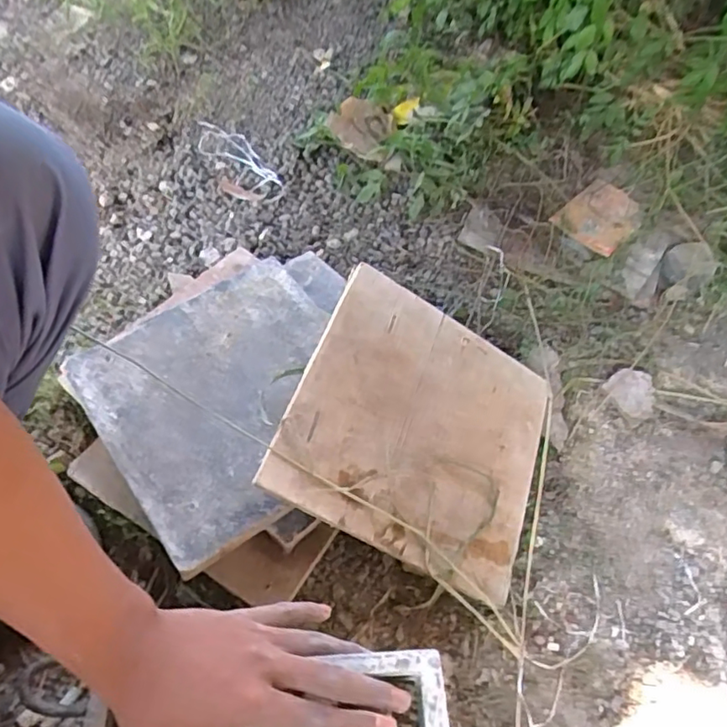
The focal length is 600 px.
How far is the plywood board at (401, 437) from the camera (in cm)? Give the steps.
Endpoints: (302, 374), (531, 487)
Actual size ≈ 23.9 cm
Size in the image = √((531 − 302)² + (487 − 374)²) = 255 px
Distance = focal length × actual size / size in the image = 600 × 23.9 / 255 = 56.2 cm
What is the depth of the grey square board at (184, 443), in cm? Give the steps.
Endpoints: (89, 421), (339, 278)
Actual size ≈ 27.8 cm
Size in the image = √((339 − 89)² + (421 − 278)²) = 288 px
Distance = focal length × actual size / size in the image = 600 × 27.8 / 288 = 57.9 cm
